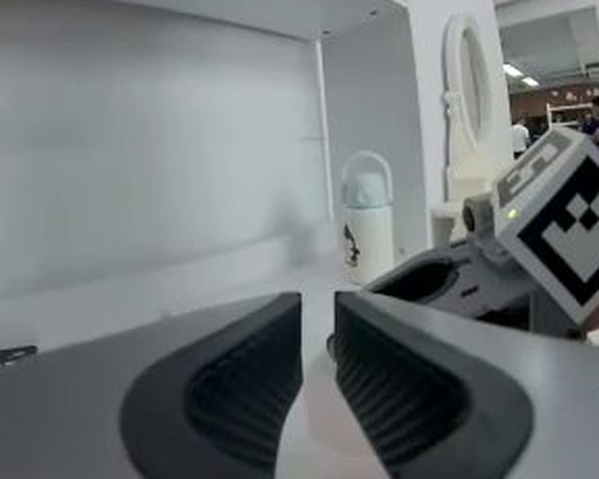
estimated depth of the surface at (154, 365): 74 millimeters.
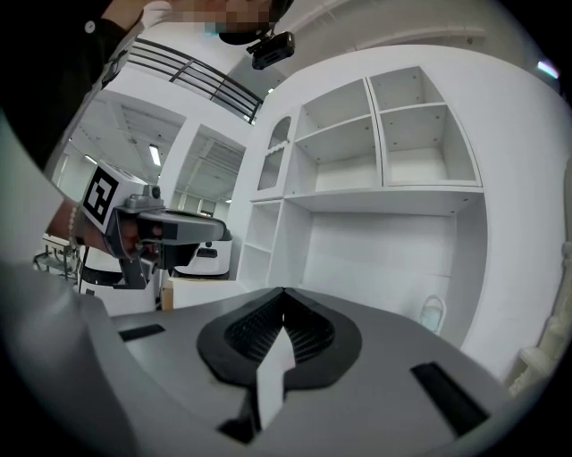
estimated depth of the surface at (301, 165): 685 millimeters.
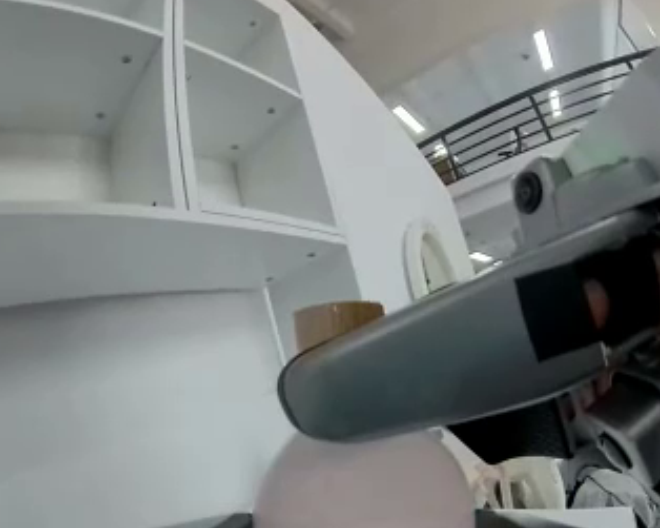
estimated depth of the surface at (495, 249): 5971 millimeters.
